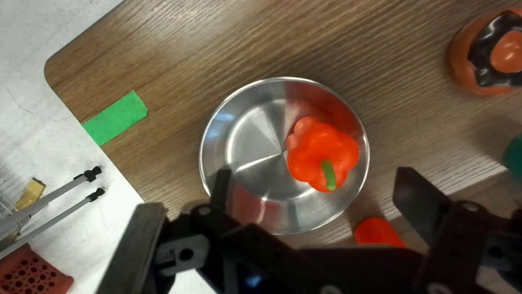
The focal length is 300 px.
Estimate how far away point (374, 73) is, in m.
0.244
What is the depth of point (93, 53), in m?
0.247
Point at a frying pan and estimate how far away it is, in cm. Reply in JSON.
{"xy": [254, 153], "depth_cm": 27.1}
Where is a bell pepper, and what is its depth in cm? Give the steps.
Position in the image: (320, 151)
Edge pixels: (307, 183), (337, 129)
Apparent size = sqrt((337 - 307)^2 + (183 - 129)^2) = 62 px
Physical size: about 4.3 cm
Depth = focal length * physical size / apparent size = 300 * 4.3 / 62 = 20.8 cm
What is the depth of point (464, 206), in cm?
11.7
